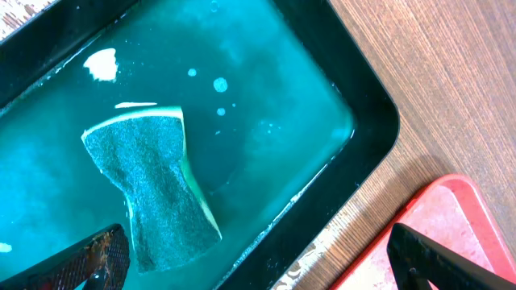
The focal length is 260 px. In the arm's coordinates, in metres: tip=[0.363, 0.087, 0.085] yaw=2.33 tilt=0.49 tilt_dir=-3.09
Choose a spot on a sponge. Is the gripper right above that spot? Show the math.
Sponge: at (135, 144)
Where the gripper would land: (213, 181)
Gap right in the picture: about -0.047 m
Gap up in the picture: about 0.029 m
Picture right, in the arm's axes = (cos(yaw), sin(yaw)) = (cos(2.33), sin(2.33)) = (-0.688, 0.725)
Picture up, in the arm's axes = (-sin(yaw), cos(yaw)) = (-0.725, -0.688)
Move = gap right * picture right + gap up * picture up = -0.047 * (-0.688, 0.725) + 0.029 * (-0.725, -0.688) = (0.011, -0.054) m
New position = tip + move = (0.363, 0.087) + (0.011, -0.054) = (0.374, 0.033) m
Length of the move = sqrt(0.011^2 + (-0.054)^2) = 0.055 m
Lined up (within 0.02 m)? 0.055 >= 0.02, so no
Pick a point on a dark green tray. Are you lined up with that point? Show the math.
Dark green tray: at (54, 35)
Where the gripper would land: (213, 181)
Gap right in the picture: about -0.083 m
Gap up in the picture: about 0.084 m
Picture right, in the arm's axes = (cos(yaw), sin(yaw)) = (cos(2.33), sin(2.33)) = (-0.688, 0.725)
Picture up, in the arm's axes = (-sin(yaw), cos(yaw)) = (-0.725, -0.688)
Move = gap right * picture right + gap up * picture up = -0.083 * (-0.688, 0.725) + 0.084 * (-0.725, -0.688) = (-0.004, -0.118) m
New position = tip + move = (0.363, 0.087) + (-0.004, -0.118) = (0.359, -0.031) m
Length of the move = sqrt((-0.004)^2 + (-0.118)^2) = 0.118 m
Lined up (within 0.02 m)? 0.118 >= 0.02, so no
